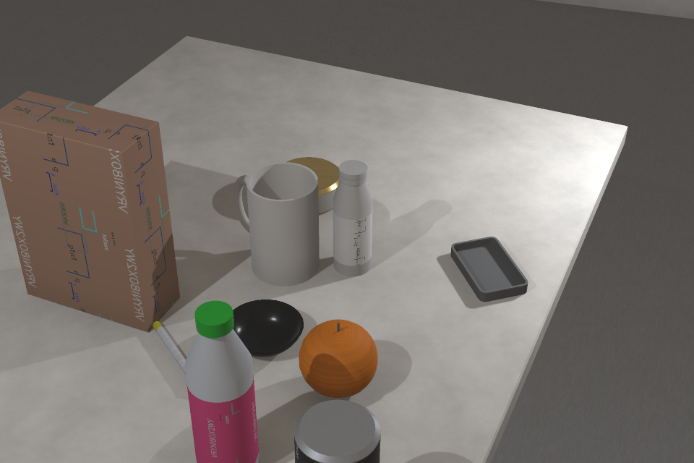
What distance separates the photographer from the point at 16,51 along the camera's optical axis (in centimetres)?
329.9

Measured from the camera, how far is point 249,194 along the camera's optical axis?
1.048 m

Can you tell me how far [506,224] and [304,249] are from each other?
10.32 inches

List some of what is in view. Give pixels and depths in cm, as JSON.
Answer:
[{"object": "bottle", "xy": [352, 220], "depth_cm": 106.2}, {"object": "box", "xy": [89, 208], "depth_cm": 96.2}]

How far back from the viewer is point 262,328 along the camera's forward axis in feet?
3.382

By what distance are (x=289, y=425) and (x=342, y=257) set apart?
23.0 cm

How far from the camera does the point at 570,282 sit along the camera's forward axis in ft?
7.641

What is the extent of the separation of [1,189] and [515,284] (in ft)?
2.103

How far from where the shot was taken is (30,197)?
98.8cm

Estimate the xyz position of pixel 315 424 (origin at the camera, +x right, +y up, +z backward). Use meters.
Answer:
(-0.024, -0.147, -0.765)

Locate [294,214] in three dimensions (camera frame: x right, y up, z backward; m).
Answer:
(-0.054, 0.018, -1.040)

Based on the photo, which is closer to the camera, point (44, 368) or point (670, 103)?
point (44, 368)

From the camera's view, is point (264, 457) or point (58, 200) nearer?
point (264, 457)

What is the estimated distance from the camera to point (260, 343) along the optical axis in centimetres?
101.2

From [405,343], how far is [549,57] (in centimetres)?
243.6

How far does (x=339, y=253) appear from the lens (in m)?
1.095

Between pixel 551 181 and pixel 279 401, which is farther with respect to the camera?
pixel 551 181

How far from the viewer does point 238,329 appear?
102.2cm
